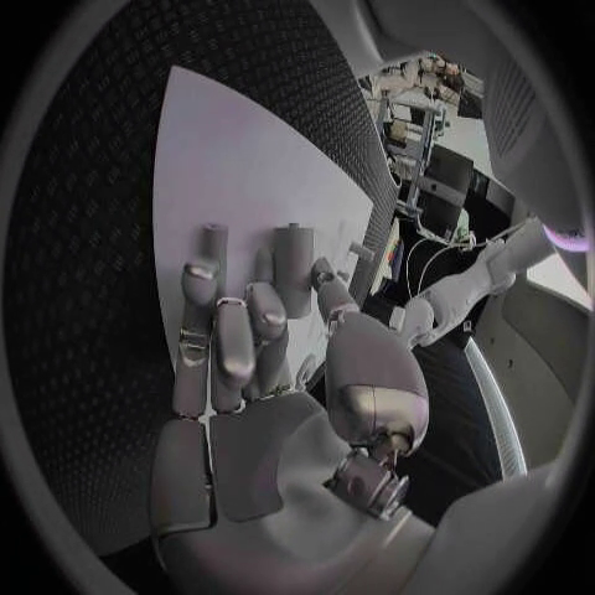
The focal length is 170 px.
Q: how far past the spot at pixel (159, 222) is the spot at pixel (362, 290), depth-wise
Roughly is fine.
A: 20 in
Q: How far does the spot at pixel (343, 186) lie from the point of view of this shot? Roughly is fine.
A: 8 in
Q: How far off is the spot at pixel (430, 206) from whoever took this picture? Roughly is fine.
A: 35 in
Q: Estimate depth: the spot at pixel (238, 224). Roughly is fine.
A: 4 in
Q: At what distance from the camera does the spot at pixel (415, 329) appear? Roughly is fine.
A: 14 in
Q: Estimate the distance between the camera and the spot at pixel (295, 171). Roughly is fine.
A: 5 in
